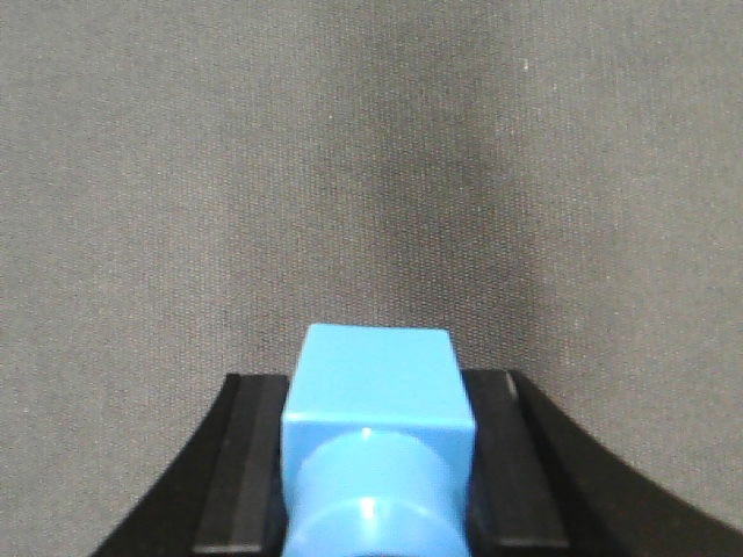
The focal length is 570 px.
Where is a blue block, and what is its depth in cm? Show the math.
Pixel: (377, 422)
Opposite edges: (281, 440), (473, 440)
Size in the image = 473 - 281 = 192 px
Physical size: about 2.7 cm
Distance from the camera = focal length * physical size / size in the image = 570 * 2.7 / 192 = 8.0 cm
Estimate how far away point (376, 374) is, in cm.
9.4
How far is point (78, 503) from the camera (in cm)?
26.0
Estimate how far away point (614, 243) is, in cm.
24.9
